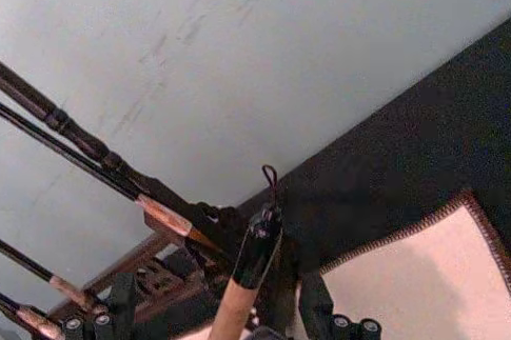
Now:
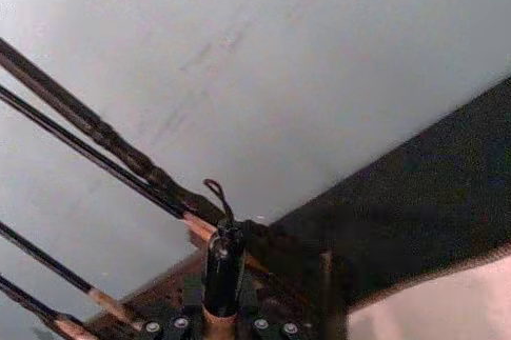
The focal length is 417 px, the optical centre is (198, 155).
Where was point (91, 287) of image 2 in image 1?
[51, 275]
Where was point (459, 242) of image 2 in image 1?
[392, 217]
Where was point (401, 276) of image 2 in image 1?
[343, 250]
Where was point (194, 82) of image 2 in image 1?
[151, 73]
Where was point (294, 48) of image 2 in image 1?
[246, 40]
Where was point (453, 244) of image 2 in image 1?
[387, 219]
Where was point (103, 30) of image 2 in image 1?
[61, 21]
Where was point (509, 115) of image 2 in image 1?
[437, 101]
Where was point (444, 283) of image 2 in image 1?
[378, 254]
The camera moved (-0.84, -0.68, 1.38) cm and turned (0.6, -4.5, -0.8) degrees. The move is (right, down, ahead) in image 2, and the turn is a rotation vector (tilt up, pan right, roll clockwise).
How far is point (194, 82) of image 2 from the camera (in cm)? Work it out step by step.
Same point in image 1: (151, 73)
Lens distortion: small
With the camera's turn undone = (151, 73) rotated by (-0.6, 4.5, 0.8) degrees = (185, 78)
Parallax in x = 185 − 194 = -9 px, too small to triangulate
Estimated depth ≈ 38.6 cm
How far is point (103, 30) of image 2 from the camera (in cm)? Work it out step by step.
Same point in image 1: (61, 21)
Lens distortion: small
With the camera's turn undone = (61, 21) rotated by (-0.6, 4.5, 0.8) degrees = (99, 27)
Parallax in x = 99 − 103 = -4 px, too small to triangulate
Estimated depth ≈ 37.8 cm
